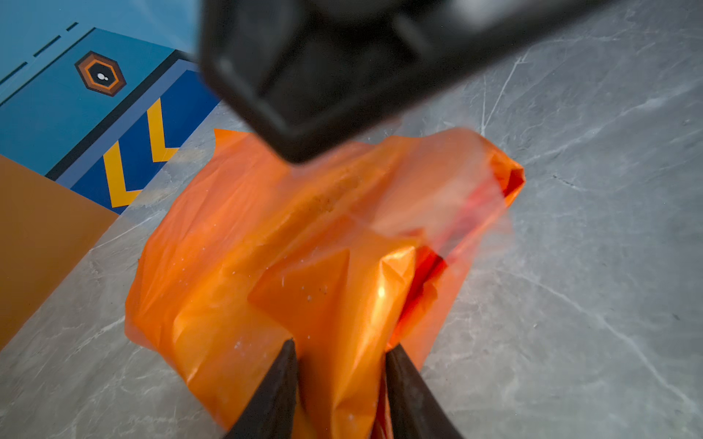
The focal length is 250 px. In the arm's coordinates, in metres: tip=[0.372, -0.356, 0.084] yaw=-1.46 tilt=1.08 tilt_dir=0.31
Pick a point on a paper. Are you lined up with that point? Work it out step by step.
Paper: pixel (267, 235)
Going straight down, the gripper lands at: (340, 357)
Offset right in the picture ≈ -0.034 m
Offset up in the picture ≈ 0.050 m
Picture right, in the arm's axes = (cos(yaw), sin(yaw)) = (cos(-1.46), sin(-1.46)) = (0.111, -0.994)
Picture up, in the arm's axes = (-sin(yaw), cos(yaw)) = (0.994, 0.111)
Move = offset right · picture right + offset up · picture up = -0.034 · (0.111, -0.994) + 0.050 · (0.994, 0.111) = (0.046, 0.039) m
Target = tip + move = (0.372, -0.356) + (0.046, 0.039) = (0.418, -0.317) m
Distance to move = √(0.046² + 0.039²) = 0.060 m
Lined up (within 0.02 m)? 0.060 ≥ 0.02, so no
